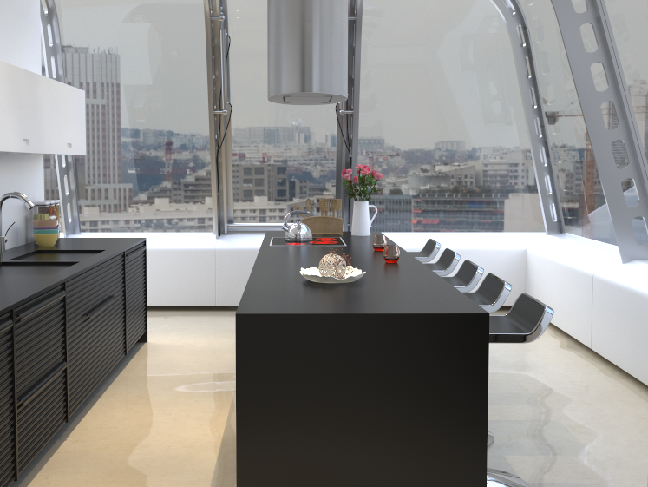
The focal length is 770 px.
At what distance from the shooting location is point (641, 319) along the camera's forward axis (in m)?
5.04

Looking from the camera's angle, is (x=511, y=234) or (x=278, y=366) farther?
(x=511, y=234)

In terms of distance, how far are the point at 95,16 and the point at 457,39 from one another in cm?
345

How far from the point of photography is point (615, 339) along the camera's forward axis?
5.46 m

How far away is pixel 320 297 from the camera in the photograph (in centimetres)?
343

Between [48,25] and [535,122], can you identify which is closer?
[48,25]

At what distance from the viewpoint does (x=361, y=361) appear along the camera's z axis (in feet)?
10.1

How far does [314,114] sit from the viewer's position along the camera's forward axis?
759cm

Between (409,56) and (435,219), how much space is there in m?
1.71

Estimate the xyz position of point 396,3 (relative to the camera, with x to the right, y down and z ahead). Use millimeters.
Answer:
(673, -2247, 7148)

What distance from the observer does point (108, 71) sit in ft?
24.1

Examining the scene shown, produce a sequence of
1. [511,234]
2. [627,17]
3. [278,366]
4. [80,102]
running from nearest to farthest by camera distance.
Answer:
[278,366], [627,17], [80,102], [511,234]

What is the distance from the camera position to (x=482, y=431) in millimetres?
3131

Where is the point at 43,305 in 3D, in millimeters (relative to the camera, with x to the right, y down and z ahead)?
(-1316, 289, 3579)

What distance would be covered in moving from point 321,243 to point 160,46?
9.45 ft

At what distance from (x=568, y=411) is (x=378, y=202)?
3738 millimetres

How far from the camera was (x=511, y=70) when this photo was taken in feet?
24.6

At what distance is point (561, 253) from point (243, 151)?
3.19m

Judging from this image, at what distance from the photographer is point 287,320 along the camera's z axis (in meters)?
3.05

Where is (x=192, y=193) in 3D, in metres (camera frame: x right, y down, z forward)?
(-1.36, -0.52, 7.85)

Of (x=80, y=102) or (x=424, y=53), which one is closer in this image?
(x=80, y=102)

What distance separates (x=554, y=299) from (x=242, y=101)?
346cm

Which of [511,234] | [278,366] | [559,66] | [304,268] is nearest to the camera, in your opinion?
[278,366]
